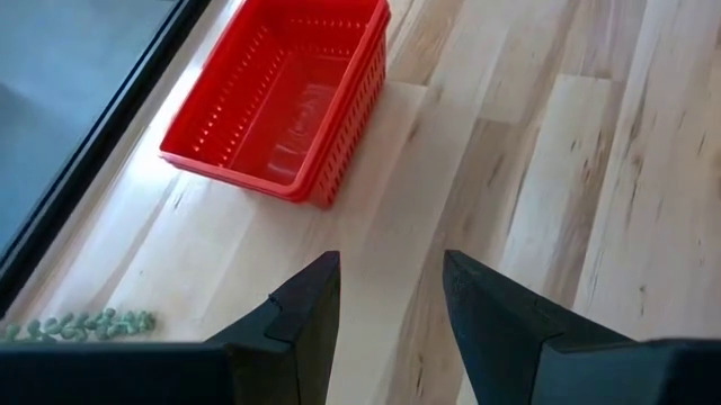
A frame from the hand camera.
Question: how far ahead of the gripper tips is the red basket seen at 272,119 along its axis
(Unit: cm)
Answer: Around 20.7 cm forward.

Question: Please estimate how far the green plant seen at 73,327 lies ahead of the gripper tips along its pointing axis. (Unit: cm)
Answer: 12.9 cm or so.

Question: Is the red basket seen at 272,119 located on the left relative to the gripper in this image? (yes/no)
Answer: Yes.

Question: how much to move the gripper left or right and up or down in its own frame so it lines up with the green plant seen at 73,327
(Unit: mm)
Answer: You'd move 231 mm to the left and 126 mm down.

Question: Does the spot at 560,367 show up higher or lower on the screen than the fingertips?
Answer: The spot at 560,367 is lower in the camera image.

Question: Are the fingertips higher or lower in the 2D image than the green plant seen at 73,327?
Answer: In the 2D image, the fingertips appear higher than the green plant seen at 73,327.

